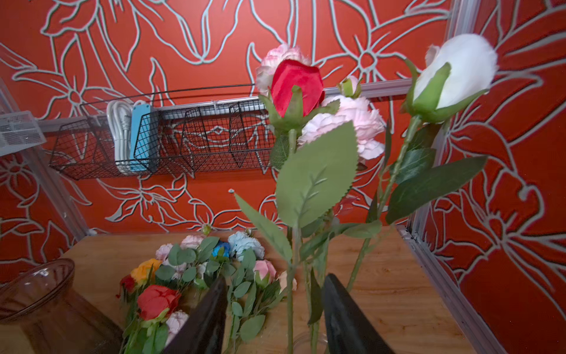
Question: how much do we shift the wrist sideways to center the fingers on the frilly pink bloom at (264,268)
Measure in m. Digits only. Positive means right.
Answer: -0.03

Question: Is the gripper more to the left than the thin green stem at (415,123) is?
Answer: yes

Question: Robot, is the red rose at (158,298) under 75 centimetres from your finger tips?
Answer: yes

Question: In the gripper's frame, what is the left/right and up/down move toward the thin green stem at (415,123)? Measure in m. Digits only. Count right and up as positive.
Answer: 0.12, 0.04

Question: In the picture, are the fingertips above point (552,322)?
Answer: yes

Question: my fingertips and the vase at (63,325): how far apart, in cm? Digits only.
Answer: 43

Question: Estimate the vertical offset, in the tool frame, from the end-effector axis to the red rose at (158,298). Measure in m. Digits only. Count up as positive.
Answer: -0.30

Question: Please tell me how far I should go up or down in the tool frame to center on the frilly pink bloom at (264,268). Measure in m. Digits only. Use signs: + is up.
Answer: -0.32

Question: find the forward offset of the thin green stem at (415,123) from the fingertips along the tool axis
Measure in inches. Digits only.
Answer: 4

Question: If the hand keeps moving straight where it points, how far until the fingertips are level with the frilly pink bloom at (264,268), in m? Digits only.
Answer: 0.26

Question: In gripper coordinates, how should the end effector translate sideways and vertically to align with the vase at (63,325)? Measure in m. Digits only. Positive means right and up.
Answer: -0.33, -0.25

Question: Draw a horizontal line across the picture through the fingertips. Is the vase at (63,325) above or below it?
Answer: below

